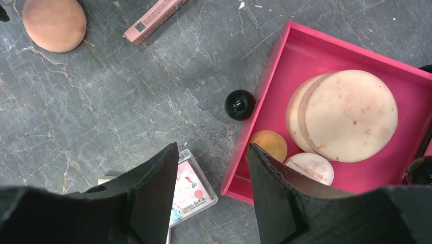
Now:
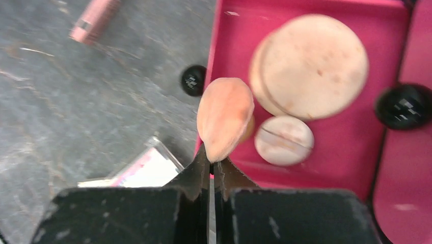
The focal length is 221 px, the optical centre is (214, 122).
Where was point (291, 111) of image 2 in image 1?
[323, 151]
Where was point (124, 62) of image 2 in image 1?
[167, 69]
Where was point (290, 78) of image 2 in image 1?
[328, 122]
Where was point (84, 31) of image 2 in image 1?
[137, 32]
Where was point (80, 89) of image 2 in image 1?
[117, 86]
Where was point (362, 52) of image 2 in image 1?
[395, 113]
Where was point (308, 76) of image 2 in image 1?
[344, 123]
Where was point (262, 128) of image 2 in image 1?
[290, 160]
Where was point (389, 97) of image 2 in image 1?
[425, 167]
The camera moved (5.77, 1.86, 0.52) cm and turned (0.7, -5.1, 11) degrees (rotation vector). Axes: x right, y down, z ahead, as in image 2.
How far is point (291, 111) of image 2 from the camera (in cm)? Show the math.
Same point in image 1: (323, 151)
Lens distortion: small
Corrected for the turn = (323, 151) rotated by (-0.7, 5.1, -11) degrees = (353, 131)
Disparity in x = 353 - 291 = 62 px
Pixels from centre = 353 - 214 = 139 px
Depth = (focal length * move right - pixels from centre * move ahead) / disparity = (221 * 5.77 - 139 * 0.52) / 62 = (1275.17 - 72.28) / 62 = 1202.89 / 62 = 19.4 cm
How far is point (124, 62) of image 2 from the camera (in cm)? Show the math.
Same point in image 1: (167, 69)
Lens distortion: small
Corrected for the turn = (167, 69) rotated by (-0.7, 5.1, -11) degrees = (178, 81)
Disparity in x = 178 - 124 = 54 px
Pixels from centre = 178 - 214 = -36 px
Depth = (focal length * move right - pixels from centre * move ahead) / disparity = (221 * 5.77 - (-36) * 0.52) / 54 = (1275.17 - (-18.72)) / 54 = 1293.89 / 54 = 24.0 cm
